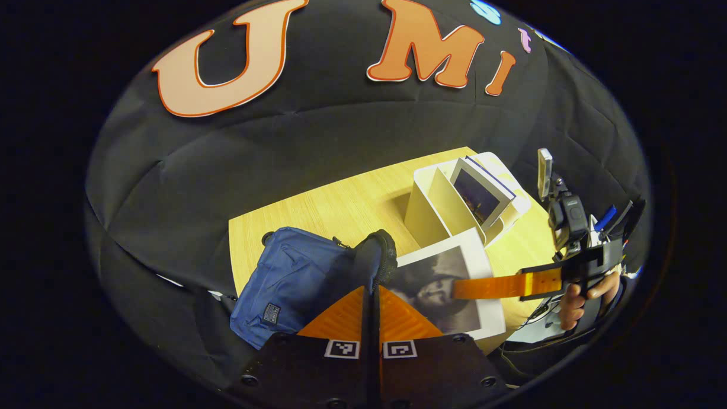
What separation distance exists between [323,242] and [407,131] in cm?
46.8

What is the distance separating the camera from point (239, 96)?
0.25m

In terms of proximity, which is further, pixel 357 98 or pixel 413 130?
pixel 413 130

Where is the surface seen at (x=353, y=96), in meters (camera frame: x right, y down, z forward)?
(-0.024, -0.285, 0.376)

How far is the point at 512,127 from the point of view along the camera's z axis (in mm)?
784

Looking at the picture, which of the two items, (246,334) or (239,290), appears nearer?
(246,334)

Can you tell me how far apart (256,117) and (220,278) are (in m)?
0.65

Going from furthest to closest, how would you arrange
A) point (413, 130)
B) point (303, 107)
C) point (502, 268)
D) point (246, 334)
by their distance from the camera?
point (413, 130) > point (502, 268) > point (303, 107) > point (246, 334)

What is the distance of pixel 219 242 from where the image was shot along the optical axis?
1.705ft

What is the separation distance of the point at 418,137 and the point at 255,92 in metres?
0.55

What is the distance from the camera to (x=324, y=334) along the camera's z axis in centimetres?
7.3

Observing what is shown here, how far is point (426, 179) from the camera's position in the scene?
0.46 m

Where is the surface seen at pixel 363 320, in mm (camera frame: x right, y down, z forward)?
(0, 74, 87)

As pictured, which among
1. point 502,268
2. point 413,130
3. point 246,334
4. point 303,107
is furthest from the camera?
point 413,130

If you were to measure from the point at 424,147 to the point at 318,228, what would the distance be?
532mm

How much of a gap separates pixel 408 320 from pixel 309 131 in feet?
1.51

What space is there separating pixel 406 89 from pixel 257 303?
2.179 feet

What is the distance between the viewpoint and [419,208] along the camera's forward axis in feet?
1.50

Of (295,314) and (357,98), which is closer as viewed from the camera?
(295,314)

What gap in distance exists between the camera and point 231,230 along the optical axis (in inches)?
20.55

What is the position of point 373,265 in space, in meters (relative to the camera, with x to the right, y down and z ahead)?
(0.009, 0.061, 0.158)

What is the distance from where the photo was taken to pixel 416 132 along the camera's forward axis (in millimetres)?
594

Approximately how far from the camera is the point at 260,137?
367 millimetres
